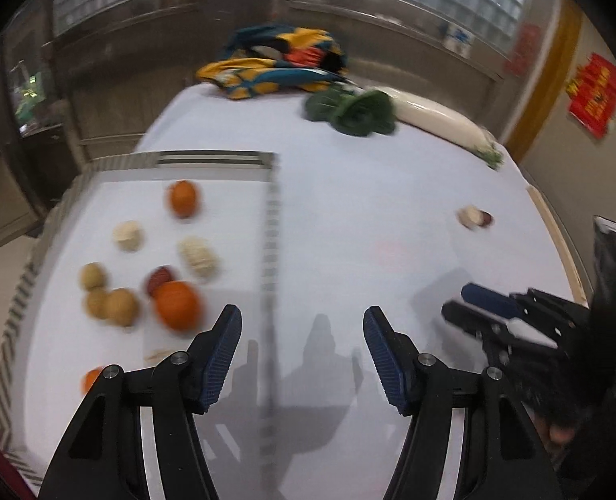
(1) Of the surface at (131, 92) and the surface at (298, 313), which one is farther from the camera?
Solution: surface at (131, 92)
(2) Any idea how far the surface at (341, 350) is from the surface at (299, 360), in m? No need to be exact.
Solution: 0.03
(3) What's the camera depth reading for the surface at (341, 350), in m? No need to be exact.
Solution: 0.16
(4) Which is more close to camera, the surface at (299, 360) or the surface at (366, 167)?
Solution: surface at (299, 360)
